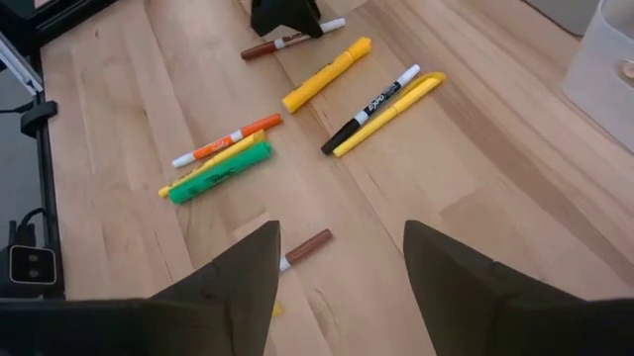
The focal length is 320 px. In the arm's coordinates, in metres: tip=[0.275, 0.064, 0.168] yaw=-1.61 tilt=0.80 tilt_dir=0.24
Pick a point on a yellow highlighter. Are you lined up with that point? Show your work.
Yellow highlighter: at (259, 136)
Spot straight below the gripper: (385, 284)
Offset right in the image ≈ -0.124 m
Offset up in the image ≈ 0.155 m
Image right, in the arm's axes = (cos(yaw), sin(yaw)) = (cos(-1.61), sin(-1.61)) = (-0.039, -0.999)
Image up, in the arm's axes = (-sin(yaw), cos(yaw)) = (0.999, -0.039)
Move = offset right × image right + offset up × image up = -0.124 × (-0.039, -0.999) + 0.155 × (0.999, -0.039) = (0.160, 0.118) m
Goal = tip + move = (0.275, 0.064) + (0.160, 0.118) = (0.435, 0.182) m
Distance to move = √(0.160² + 0.118²) = 0.199 m
Lined up (within 0.02 m)? 0.199 ≥ 0.02, so no
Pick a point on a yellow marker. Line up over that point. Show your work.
Yellow marker: at (295, 99)
Spot straight below the gripper: (385, 284)
Offset right in the image ≈ -0.081 m
Offset up in the image ≈ 0.193 m
Image right, in the arm's axes = (cos(yaw), sin(yaw)) = (cos(-1.61), sin(-1.61)) = (-0.039, -0.999)
Image up, in the arm's axes = (-sin(yaw), cos(yaw)) = (0.999, -0.039)
Move = offset right × image right + offset up × image up = -0.081 × (-0.039, -0.999) + 0.193 × (0.999, -0.039) = (0.196, 0.073) m
Goal = tip + move = (0.275, 0.064) + (0.196, 0.073) = (0.471, 0.137) m
Distance to move = √(0.196² + 0.073²) = 0.209 m
Lined up before moving (within 0.02 m)? 0.209 ≥ 0.02, so no
